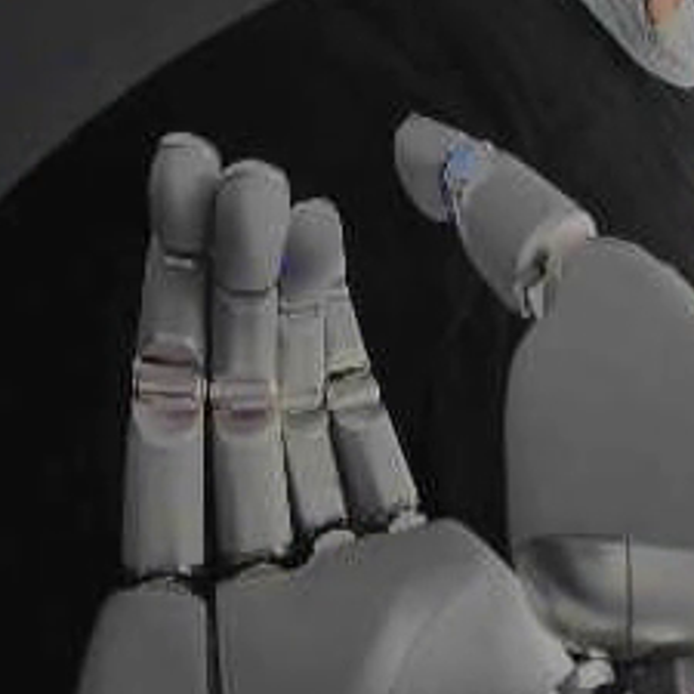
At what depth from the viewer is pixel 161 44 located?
26.3 centimetres

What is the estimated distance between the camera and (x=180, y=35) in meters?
0.271

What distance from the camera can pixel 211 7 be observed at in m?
0.274

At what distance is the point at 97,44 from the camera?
0.685 feet
